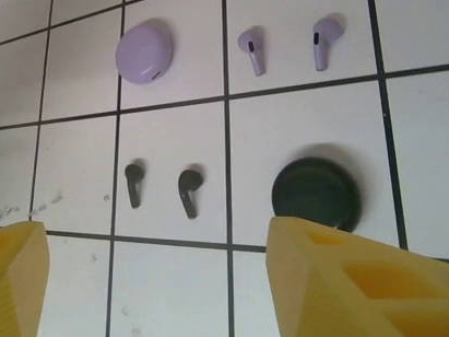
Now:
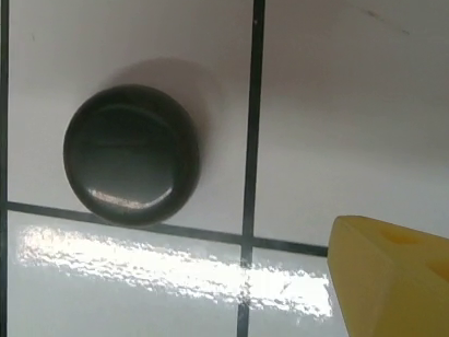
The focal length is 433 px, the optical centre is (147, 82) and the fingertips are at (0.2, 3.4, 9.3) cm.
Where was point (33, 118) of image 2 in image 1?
[247, 187]
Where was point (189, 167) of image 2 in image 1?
[354, 201]
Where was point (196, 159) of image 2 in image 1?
[358, 199]
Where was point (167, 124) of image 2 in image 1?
[337, 177]
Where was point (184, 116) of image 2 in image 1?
[346, 173]
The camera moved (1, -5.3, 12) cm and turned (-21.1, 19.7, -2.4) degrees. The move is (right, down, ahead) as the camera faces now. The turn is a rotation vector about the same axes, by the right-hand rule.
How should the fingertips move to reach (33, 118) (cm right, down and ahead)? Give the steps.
In image 1: (247, 187)
Lens distortion: small
Without the rotation = (247, 187) rotated by (21.1, -19.7, 2.4) degrees = (93, 24)
Shift in y = 24 - 118 = -94 px
Pixels from centre = 24 - 82 = -58 px
Depth = (focal length * move down - pixels from centre * move ahead) / shift = (433 * (-5.3) - (-58) * 12) / (-94) = (-2294.9 - (-696)) / (-94) = -1598.9 / (-94) = 17.0 cm
Right of the camera = (x - centre x) * depth / focal length = (33 - 147) * 17.0 / 433 = -4.5 cm
Down from the camera = (y - centre y) * depth / focal length = (118 - 82) * 17.0 / 433 = 1.4 cm
Offset = (right, down, depth) - fingertips = (-4.5, 1.4, 17.0) - (0.2, 3.4, 9.3) = (-4.7, -2.0, 7.7) cm
Is that point where the fingertips would close? no
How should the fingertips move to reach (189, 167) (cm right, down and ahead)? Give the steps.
In image 1: (354, 201)
Lens distortion: small
Without the rotation = (354, 201) rotated by (21.1, -19.7, 2.4) degrees = (185, 38)
Shift in y = 38 - 167 = -129 px
Pixels from centre = 38 - 82 = -44 px
Depth = (focal length * move down - pixels from centre * move ahead) / shift = (433 * (-5.3) - (-44) * 12) / (-129) = (-2294.9 - (-528)) / (-129) = -1766.9 / (-129) = 13.7 cm
Right of the camera = (x - centre x) * depth / focal length = (189 - 147) * 13.7 / 433 = 1.3 cm
Down from the camera = (y - centre y) * depth / focal length = (167 - 82) * 13.7 / 433 = 2.7 cm
Offset = (right, down, depth) - fingertips = (1.3, 2.7, 13.7) - (0.2, 3.4, 9.3) = (1.1, -0.7, 4.4) cm
Is that point where the fingertips would close? no
